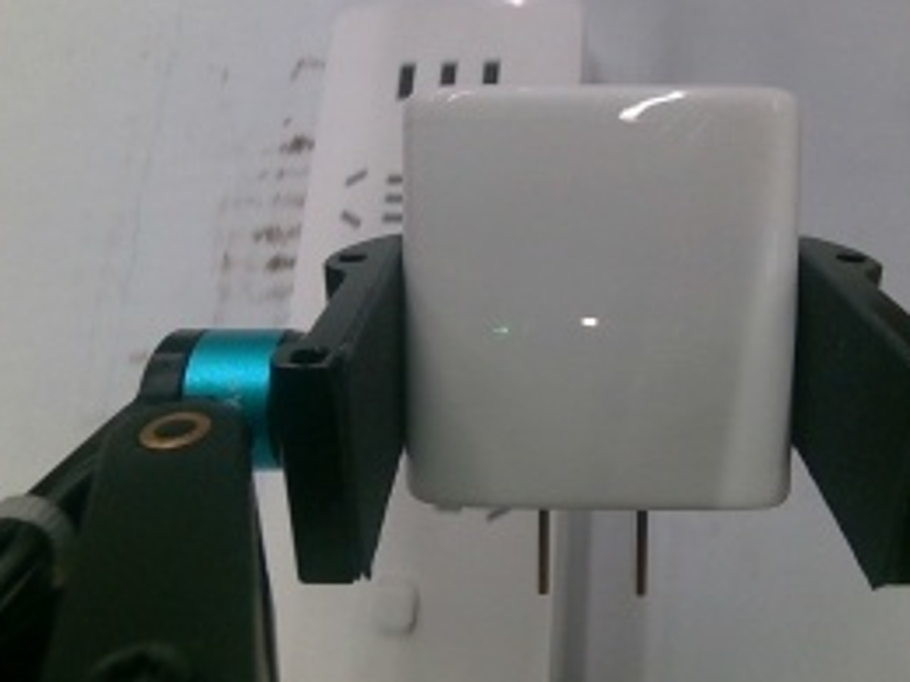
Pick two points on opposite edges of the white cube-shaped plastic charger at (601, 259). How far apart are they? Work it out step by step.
Physical size: about 5.0 cm
Opposite edges: (601, 89), (601, 505)
Size in pixels = 505 - 89 = 416 px
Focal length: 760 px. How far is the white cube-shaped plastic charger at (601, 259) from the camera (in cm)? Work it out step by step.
Distance from the camera = focal length * physical size / size in pixels = 760 * 5.0 / 416 = 9.1 cm
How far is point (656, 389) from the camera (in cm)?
8.9
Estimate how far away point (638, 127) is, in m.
0.088
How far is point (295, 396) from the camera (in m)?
0.071
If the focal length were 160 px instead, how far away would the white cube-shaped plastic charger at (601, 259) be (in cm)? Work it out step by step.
Distance from the camera = focal length * physical size / size in pixels = 160 * 5.0 / 416 = 1.9 cm
